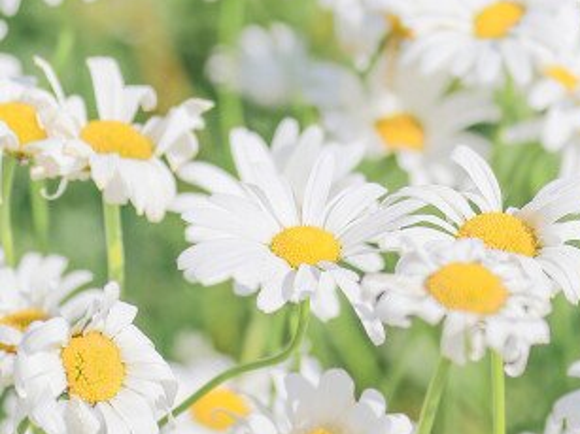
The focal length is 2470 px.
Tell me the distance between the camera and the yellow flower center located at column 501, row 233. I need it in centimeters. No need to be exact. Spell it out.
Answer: Forty-six centimetres
